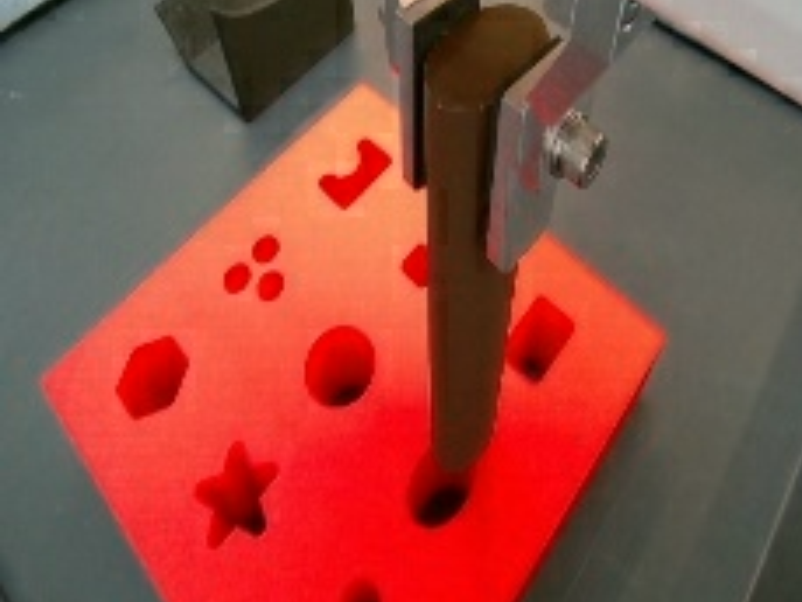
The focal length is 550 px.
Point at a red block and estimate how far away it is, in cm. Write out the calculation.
Pixel: (288, 505)
Opposite edges: (172, 256), (516, 600)
Size in pixels = √((516 - 172)² + (600 - 256)²) = 486 px
True size ≈ 22.9 cm
Distance from the camera = focal length · true size / size in pixels = 550 · 22.9 / 486 = 25.9 cm
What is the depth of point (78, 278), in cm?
36.7
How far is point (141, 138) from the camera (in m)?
0.424
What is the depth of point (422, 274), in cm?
32.0
